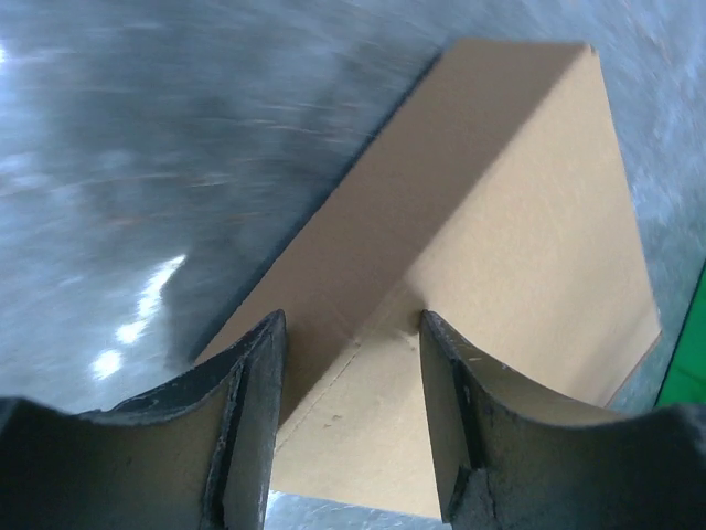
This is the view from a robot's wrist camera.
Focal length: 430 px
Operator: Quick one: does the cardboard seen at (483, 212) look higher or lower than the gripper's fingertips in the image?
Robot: The cardboard seen at (483, 212) is higher in the image.
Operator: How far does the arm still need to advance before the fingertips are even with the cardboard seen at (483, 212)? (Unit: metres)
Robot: About 0.024 m.
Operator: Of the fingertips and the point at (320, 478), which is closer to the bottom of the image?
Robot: The point at (320, 478) is nearer the bottom of the image than the fingertips.
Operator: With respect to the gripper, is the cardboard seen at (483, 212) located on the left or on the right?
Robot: Right, as far as I can tell.
